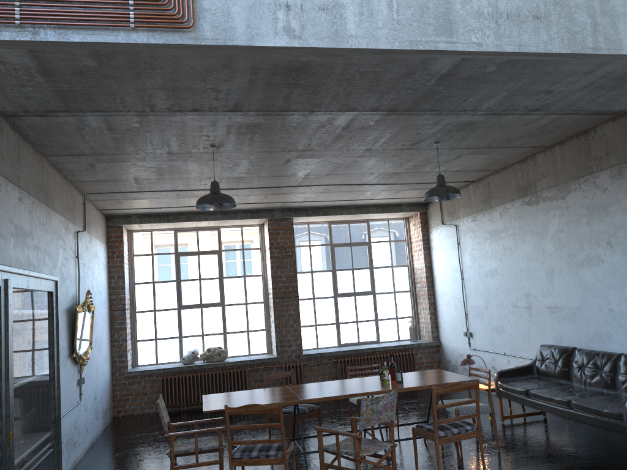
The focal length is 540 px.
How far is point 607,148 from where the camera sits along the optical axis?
6.82 m

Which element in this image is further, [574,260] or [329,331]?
[329,331]

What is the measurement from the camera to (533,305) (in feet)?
27.8

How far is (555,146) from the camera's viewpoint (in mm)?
7795

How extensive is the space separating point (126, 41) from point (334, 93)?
5.01ft

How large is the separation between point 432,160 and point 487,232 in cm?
228

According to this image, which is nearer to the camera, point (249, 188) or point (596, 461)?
point (596, 461)

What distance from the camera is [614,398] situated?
238 inches

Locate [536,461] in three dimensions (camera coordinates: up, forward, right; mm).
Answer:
(-2485, 5947, 2438)

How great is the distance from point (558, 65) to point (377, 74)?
4.16 ft

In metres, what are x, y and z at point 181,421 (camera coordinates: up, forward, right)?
(-3.27, 9.53, -2.32)

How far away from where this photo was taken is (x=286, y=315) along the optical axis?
11316 millimetres

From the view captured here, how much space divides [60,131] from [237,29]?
341cm

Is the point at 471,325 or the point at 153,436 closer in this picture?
the point at 153,436

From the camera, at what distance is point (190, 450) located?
574 cm

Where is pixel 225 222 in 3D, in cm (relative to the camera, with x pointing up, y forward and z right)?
(27, 1149, -187)

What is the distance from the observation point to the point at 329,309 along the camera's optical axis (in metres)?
12.3

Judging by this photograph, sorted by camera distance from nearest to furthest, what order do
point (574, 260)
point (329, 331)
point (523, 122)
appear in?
point (523, 122) < point (574, 260) < point (329, 331)

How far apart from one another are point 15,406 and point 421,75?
341 cm

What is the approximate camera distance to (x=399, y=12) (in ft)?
11.0

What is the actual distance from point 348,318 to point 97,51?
393 inches

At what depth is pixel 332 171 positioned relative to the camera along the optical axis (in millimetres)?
8421

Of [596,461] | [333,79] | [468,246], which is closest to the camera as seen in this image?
[333,79]
